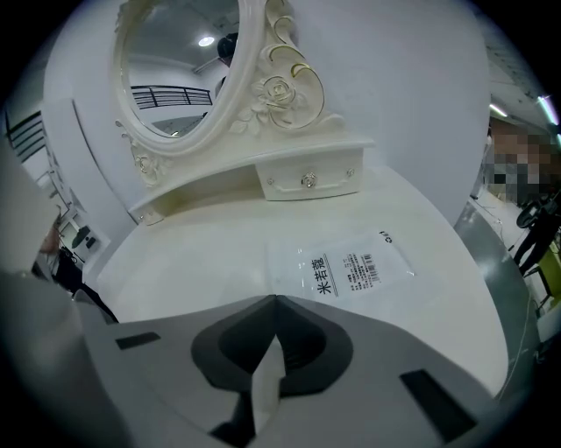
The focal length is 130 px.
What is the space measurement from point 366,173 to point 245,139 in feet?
0.930

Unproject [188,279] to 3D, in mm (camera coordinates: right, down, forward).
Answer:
(-123, 66, 156)

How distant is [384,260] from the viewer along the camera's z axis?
0.360 ft

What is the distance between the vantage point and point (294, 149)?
16.0 centimetres

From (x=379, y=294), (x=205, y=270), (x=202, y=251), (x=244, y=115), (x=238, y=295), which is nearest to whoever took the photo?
(x=379, y=294)

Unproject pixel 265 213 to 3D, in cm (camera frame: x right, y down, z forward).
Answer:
(-2.1, -3.2, 22.4)

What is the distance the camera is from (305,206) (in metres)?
0.208

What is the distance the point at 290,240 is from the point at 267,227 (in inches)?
1.78

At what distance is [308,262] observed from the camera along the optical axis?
0.134 m

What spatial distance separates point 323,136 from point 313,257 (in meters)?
0.249

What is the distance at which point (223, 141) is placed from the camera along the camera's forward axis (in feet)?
0.899

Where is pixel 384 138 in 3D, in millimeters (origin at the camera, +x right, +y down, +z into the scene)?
(238, -207, 210)

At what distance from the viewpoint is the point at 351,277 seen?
0.358 feet

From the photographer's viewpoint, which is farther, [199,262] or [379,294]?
[199,262]

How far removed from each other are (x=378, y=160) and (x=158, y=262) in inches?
20.73

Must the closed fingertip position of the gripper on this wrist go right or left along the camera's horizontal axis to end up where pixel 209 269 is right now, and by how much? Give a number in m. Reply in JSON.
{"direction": "left", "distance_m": 0.084}

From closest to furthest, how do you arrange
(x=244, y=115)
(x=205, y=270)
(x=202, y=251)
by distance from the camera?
(x=205, y=270) < (x=202, y=251) < (x=244, y=115)

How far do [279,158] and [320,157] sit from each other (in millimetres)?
58

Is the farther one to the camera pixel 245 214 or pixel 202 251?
pixel 245 214

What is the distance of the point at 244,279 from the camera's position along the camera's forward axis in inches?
5.42

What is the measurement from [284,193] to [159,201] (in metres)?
0.423

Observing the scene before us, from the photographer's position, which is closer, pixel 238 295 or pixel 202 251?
pixel 238 295

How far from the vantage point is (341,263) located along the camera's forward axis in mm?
122

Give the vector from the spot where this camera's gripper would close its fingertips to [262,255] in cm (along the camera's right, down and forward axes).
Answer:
(-1.1, -2.5, 5.0)

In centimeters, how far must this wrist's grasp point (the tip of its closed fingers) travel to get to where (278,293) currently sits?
1.5

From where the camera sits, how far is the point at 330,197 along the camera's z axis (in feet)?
0.683

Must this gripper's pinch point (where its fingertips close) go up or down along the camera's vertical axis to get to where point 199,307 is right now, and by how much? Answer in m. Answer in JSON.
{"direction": "down", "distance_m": 0.031}
